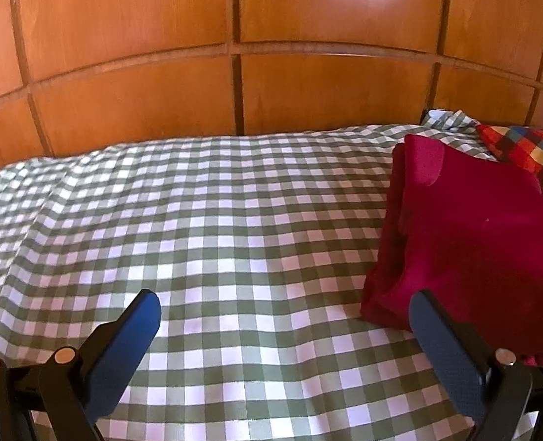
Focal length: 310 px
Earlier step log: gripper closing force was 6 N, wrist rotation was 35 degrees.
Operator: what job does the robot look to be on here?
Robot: Probably handling or folding fabric items
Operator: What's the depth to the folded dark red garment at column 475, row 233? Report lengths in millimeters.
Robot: 206
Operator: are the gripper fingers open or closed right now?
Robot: Open, wide apart
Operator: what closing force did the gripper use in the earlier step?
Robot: The gripper closing force was 6 N.
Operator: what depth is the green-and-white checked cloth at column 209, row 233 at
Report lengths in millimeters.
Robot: 297
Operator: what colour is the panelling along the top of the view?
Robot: It's an orange-brown.
